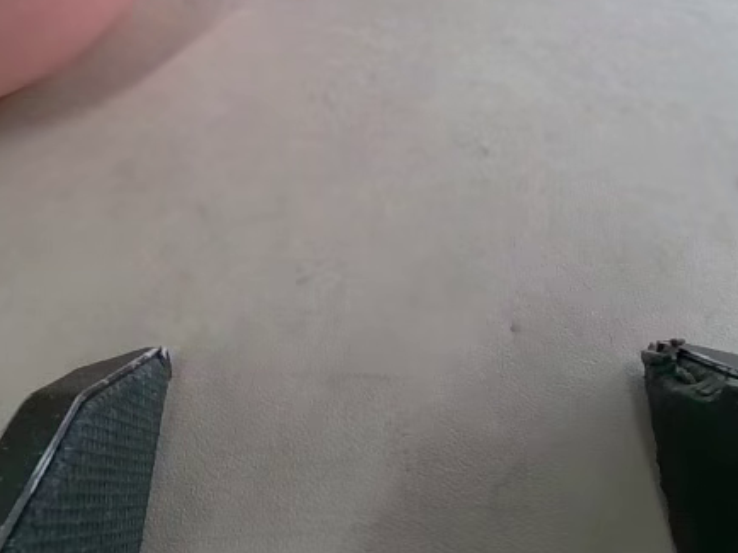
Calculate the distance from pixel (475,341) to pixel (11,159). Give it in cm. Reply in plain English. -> The distance of pixel (475,341) from pixel (11,159) is about 10.0 cm.
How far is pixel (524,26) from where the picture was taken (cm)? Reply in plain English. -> The distance between the lens and pixel (524,26) is 16.3 cm.
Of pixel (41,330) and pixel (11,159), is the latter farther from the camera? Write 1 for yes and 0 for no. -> 1
